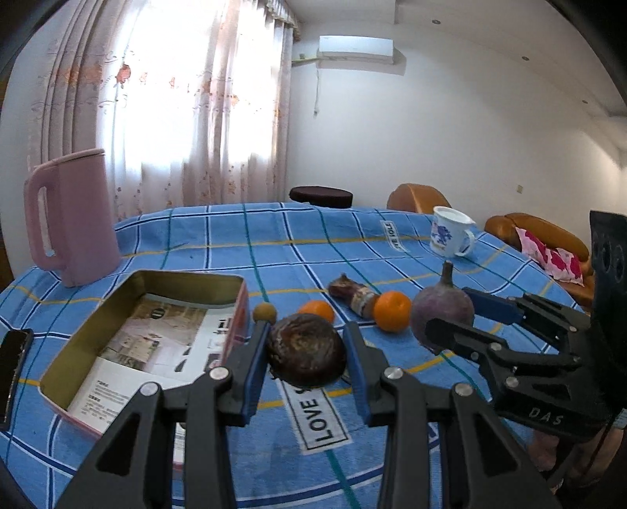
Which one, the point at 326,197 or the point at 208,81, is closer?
the point at 208,81

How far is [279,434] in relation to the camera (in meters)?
0.140

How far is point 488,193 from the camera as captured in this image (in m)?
2.091

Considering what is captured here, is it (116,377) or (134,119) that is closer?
(116,377)

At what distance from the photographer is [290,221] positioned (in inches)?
18.58

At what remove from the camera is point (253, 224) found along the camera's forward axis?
453 millimetres

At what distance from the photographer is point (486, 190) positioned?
209.3 cm

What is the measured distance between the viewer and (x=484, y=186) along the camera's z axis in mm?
2077

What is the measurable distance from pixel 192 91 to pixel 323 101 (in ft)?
5.355

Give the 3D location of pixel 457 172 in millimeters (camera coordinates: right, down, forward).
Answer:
(1663, -1051, 2108)

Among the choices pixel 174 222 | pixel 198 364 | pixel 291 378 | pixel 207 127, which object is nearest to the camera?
pixel 291 378

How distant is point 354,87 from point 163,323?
9.066 feet

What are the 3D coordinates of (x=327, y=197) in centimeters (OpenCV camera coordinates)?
(18.6, -62.9, 208.1)

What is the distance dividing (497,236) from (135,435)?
114.61 inches

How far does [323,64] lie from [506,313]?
2.923 metres

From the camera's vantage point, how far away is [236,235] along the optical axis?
0.437 meters

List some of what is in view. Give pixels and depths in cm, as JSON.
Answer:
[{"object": "desk", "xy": [274, 250], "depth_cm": 42.0}, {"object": "dark wrinkled fruit", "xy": [306, 350], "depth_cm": 9.8}]

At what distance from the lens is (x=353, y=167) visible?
7.859 feet
